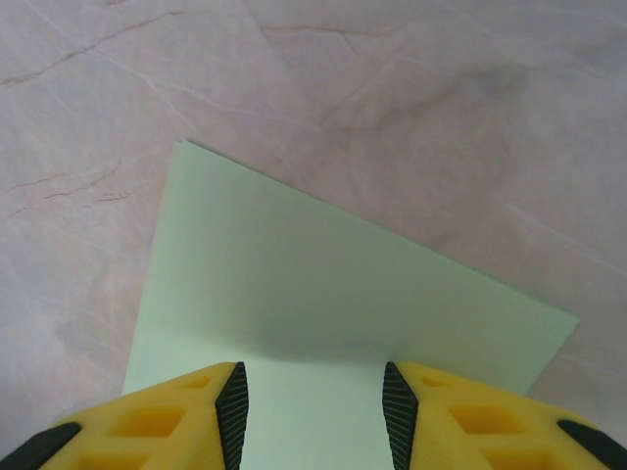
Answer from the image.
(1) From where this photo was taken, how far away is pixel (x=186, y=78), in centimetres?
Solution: ~8.8 centimetres.
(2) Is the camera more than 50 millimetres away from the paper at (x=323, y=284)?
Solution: Yes.
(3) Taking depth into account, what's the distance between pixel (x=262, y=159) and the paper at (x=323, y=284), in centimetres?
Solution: ~3.3 centimetres.
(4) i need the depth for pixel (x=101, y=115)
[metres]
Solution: ~0.098 metres.
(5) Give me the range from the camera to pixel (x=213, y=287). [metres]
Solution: ~0.102 metres.
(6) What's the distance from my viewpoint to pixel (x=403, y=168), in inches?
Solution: ~3.1 inches.
